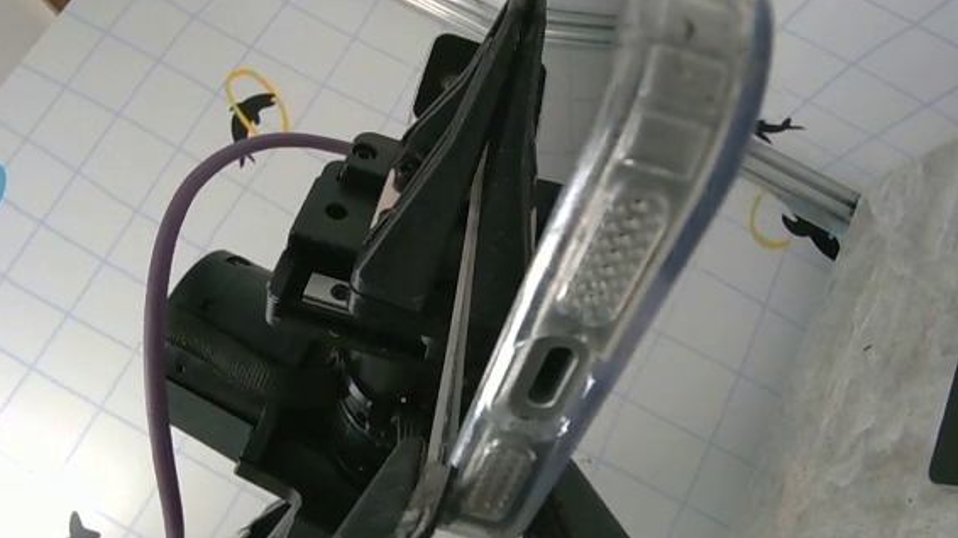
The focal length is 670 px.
How far does the phone at x=644, y=222 sit from the gripper fingertips, in cm?
5.4 cm from the fingertips.
